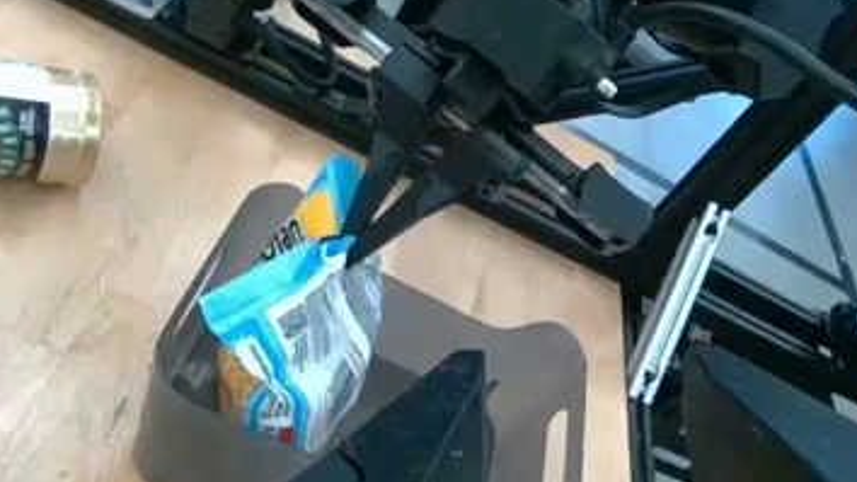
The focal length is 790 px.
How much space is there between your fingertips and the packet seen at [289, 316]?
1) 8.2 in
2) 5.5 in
1
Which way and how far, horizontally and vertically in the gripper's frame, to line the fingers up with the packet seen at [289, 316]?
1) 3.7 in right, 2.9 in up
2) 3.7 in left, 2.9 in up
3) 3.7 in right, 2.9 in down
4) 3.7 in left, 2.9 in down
4
